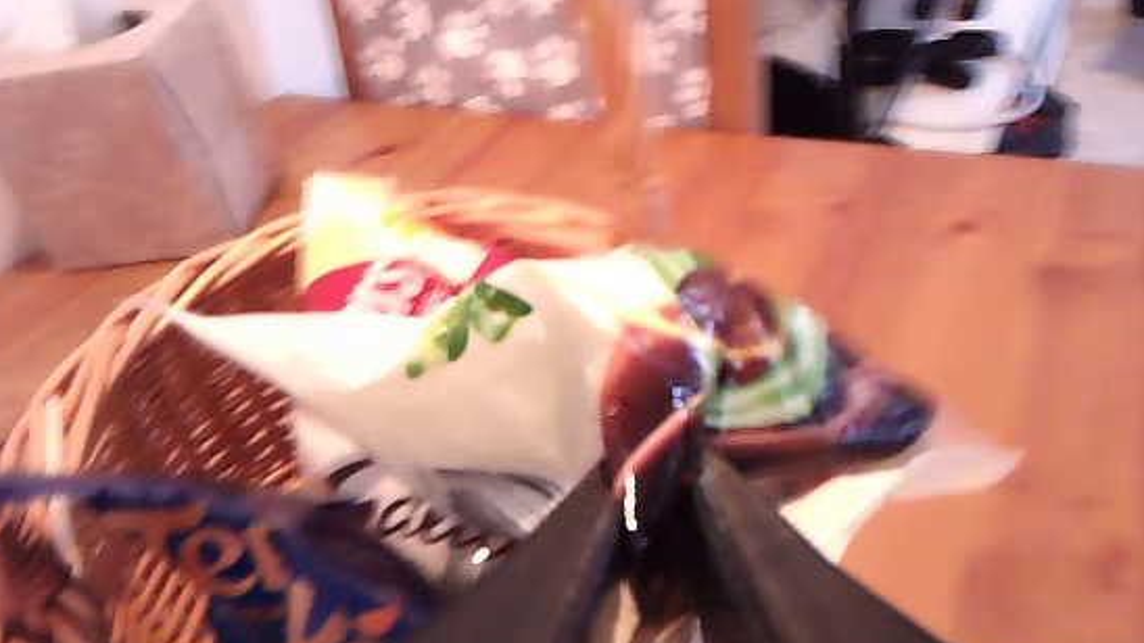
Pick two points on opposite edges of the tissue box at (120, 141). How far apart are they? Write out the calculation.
Physical size ≈ 12.2 cm
Opposite edges: (87, 45), (162, 258)
Apparent size = sqrt((162 - 87)^2 + (258 - 45)^2) = 226 px
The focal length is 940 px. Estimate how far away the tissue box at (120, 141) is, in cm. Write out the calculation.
Distance from the camera = focal length * physical size / apparent size = 940 * 12.2 / 226 = 50.7 cm
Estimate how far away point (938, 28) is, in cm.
139.5
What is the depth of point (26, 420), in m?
0.25
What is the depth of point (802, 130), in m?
0.71
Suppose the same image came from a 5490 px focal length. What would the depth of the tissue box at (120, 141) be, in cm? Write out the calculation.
Distance from the camera = focal length * physical size / apparent size = 5490 * 12.2 / 226 = 296.4 cm
